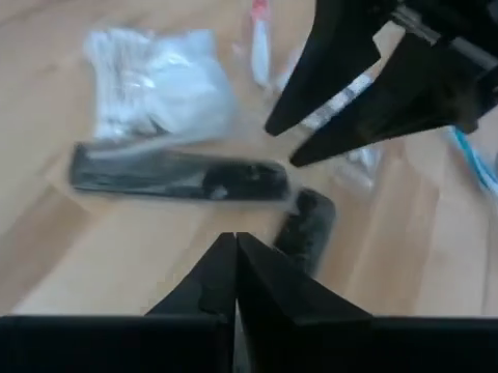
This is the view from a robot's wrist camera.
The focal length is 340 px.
At its longest, the wrapped dark stick seen at (175, 177) measures roughly 12.7 cm.
The depth of the wrapped dark stick seen at (175, 177) is 18.9 cm.
